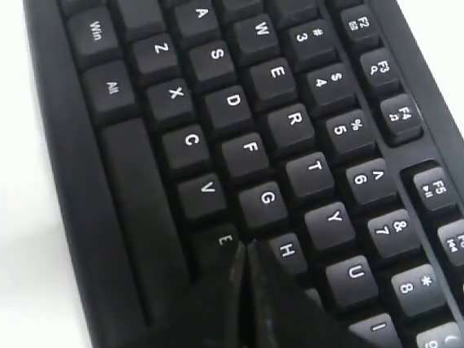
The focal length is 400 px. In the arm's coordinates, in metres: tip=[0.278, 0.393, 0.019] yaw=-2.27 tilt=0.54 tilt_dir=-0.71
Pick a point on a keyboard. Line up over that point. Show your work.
Keyboard: at (211, 125)
Spot straight below the gripper: (244, 287)
Gap right in the picture ≈ -0.013 m
Gap up in the picture ≈ 0.056 m
Picture right, in the arm's axes = (cos(yaw), sin(yaw)) = (cos(-2.27), sin(-2.27)) = (-0.644, -0.765)
Picture up, in the arm's axes = (-sin(yaw), cos(yaw)) = (0.765, -0.644)
Move = gap right * picture right + gap up * picture up = -0.013 * (-0.644, -0.765) + 0.056 * (0.765, -0.644) = (0.051, -0.026) m
Target = tip + move = (0.278, 0.393) + (0.051, -0.026) = (0.329, 0.367) m
Length of the move = sqrt(0.051^2 + (-0.026)^2) = 0.057 m
Lined up before the move (within 0.02 m)? 0.057 >= 0.02, so no
